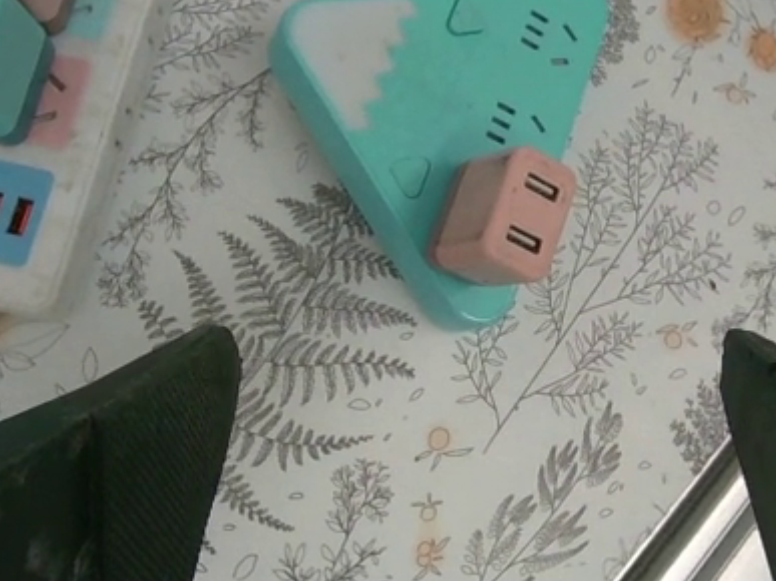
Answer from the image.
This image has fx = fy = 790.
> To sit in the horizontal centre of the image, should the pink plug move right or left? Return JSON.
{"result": "left"}
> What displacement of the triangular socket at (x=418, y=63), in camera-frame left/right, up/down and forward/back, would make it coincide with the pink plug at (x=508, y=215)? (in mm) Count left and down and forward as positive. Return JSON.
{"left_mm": -31, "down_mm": 57, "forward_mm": -46}
